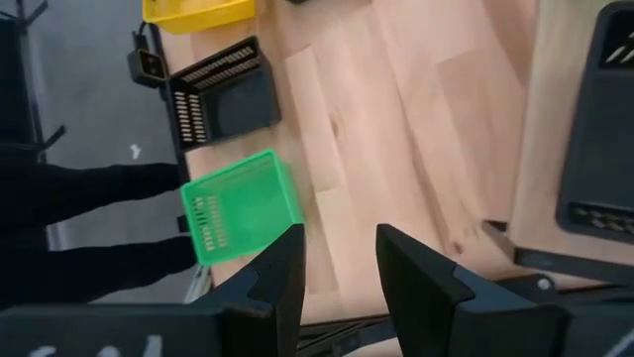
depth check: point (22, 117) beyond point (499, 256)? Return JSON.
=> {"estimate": true}
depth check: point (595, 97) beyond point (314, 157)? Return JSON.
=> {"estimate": false}
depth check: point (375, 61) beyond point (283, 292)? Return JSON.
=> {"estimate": true}
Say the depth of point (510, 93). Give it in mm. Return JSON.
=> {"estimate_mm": 339}
